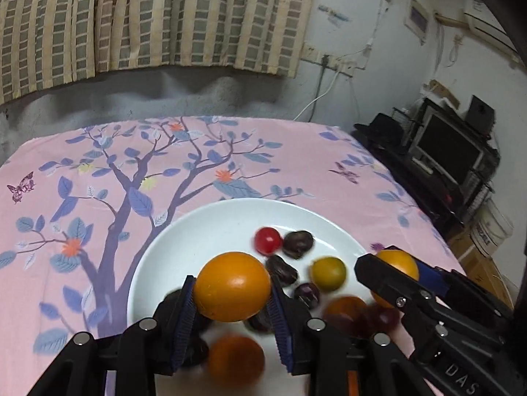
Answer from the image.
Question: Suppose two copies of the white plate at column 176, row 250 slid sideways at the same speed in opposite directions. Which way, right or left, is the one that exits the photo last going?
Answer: right

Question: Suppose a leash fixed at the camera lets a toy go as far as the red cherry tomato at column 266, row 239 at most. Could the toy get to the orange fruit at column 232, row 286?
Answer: yes

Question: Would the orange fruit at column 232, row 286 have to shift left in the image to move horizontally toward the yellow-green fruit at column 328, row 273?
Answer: no

